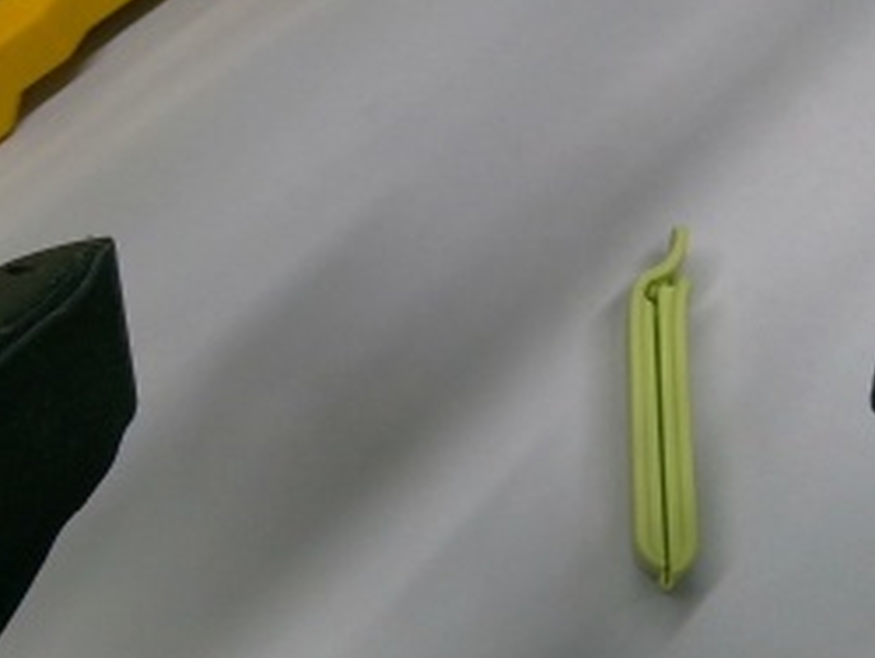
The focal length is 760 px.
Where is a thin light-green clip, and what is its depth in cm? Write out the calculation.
Location: (666, 498)
Opposite edges: (657, 268), (668, 590)
Span in the image = sqrt((668 - 657)^2 + (590 - 268)^2) = 322 px
Actual span ≈ 6.0 cm
Distance = focal length * actual span / span in the image = 760 * 6.0 / 322 = 14.2 cm
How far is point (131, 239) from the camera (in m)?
0.178
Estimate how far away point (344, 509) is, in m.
0.143
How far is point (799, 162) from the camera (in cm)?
16.6
